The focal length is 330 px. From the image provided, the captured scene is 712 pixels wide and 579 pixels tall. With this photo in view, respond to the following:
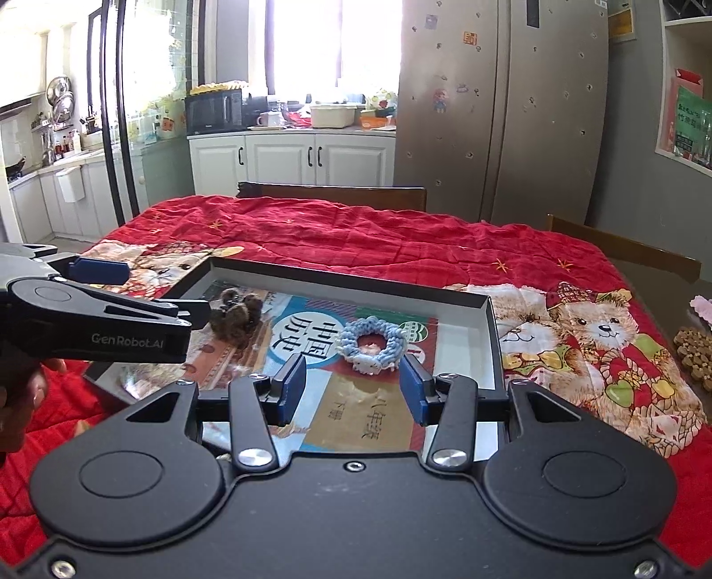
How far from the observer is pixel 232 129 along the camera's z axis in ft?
5.77

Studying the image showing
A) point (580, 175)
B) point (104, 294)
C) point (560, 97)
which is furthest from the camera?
point (580, 175)

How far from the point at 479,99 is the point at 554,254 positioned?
36.91 inches

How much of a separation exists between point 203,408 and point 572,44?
5.123 feet

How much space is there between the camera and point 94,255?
438mm

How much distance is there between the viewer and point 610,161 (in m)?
1.04

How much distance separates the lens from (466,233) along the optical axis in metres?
0.53

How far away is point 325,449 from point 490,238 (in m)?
0.44

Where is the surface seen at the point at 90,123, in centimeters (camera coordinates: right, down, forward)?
(-276.8, -165.3, 235.6)

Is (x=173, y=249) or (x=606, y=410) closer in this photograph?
(x=606, y=410)

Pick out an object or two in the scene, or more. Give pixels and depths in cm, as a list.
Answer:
- blue-white knitted scrunchie (373,341): 29.8 cm
- shallow black box (492,321): 27.8 cm
- fridge (499,98): 107.7 cm
- brown fuzzy bear hair clip (236,314): 28.4 cm

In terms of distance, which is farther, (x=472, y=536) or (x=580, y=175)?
(x=580, y=175)

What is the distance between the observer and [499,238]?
51.5cm

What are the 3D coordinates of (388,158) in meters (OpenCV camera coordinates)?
(0.182, -0.636, 1.653)

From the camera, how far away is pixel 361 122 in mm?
1771

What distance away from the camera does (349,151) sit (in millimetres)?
1683

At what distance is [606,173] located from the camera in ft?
3.58

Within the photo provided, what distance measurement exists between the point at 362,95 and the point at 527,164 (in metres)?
1.14
